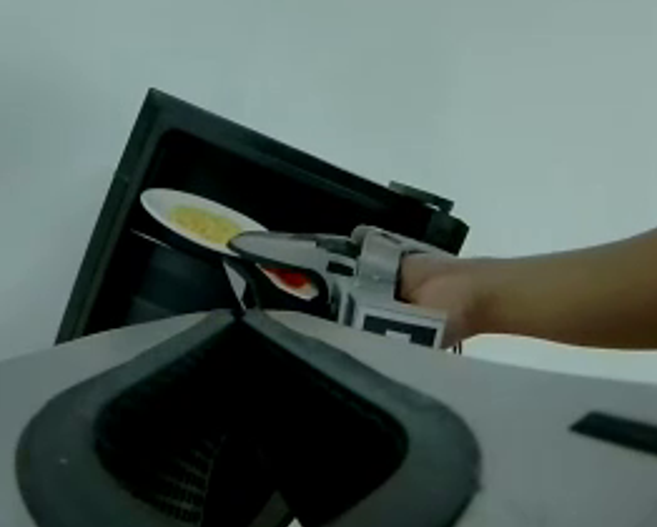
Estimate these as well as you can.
Input: Tell me the depth offset from the spot at (327, 242) to the spot at (540, 244).
Output: The gap is 732 mm.
Input: Tell me the depth offset from the spot at (196, 23) to the spot at (287, 111).
Output: The gap is 244 mm.
Input: Tell me the depth offset from the spot at (16, 53) to the spot at (527, 234).
Output: The gap is 619 mm.
Input: Need depth of the spot at (48, 239) from the camera.
Output: That's 712 mm.
Input: dist the spot at (196, 23) to the spot at (527, 234)?
Output: Around 1072 mm, point to point.
